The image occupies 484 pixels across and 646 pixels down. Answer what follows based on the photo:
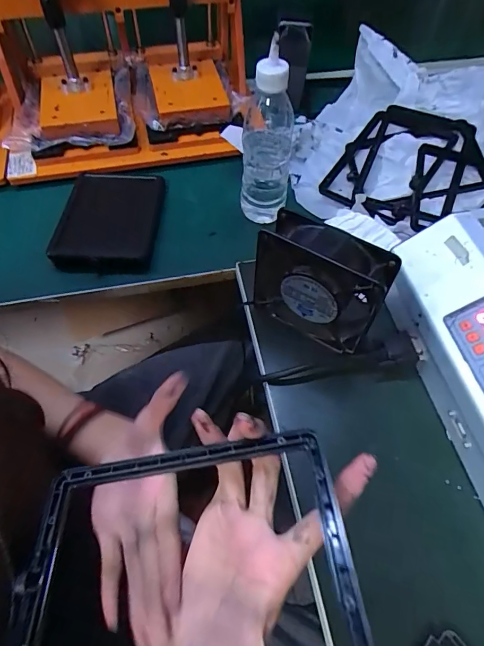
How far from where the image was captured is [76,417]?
1.260ft

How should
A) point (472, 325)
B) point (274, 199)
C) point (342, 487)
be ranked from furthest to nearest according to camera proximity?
point (274, 199) > point (472, 325) > point (342, 487)

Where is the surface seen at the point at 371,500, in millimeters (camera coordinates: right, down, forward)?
(116, 159, 366)

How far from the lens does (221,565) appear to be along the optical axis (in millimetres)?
248

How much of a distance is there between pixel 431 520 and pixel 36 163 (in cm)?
62.9

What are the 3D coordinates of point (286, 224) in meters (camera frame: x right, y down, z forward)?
(0.041, -0.091, 0.377)

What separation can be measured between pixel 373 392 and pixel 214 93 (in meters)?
0.47

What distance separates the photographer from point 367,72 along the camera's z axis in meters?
0.63

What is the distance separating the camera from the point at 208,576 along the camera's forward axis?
250 mm

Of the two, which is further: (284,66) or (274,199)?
(274,199)

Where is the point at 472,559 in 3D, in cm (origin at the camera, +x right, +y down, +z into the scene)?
(18.7, 19.2, 33.2)

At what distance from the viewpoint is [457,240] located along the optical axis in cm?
35.7

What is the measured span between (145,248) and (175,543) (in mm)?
334

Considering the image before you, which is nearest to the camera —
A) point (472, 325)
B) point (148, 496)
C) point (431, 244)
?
point (148, 496)

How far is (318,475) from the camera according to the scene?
22.4cm

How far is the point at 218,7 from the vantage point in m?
0.61

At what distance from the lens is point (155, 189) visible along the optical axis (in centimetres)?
55.4

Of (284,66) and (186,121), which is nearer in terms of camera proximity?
(284,66)

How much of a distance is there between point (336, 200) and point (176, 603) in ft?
1.55

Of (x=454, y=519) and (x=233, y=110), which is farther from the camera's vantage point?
(x=233, y=110)

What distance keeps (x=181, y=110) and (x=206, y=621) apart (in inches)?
23.25

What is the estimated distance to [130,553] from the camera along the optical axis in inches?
11.33

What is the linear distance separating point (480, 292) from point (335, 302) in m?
0.12
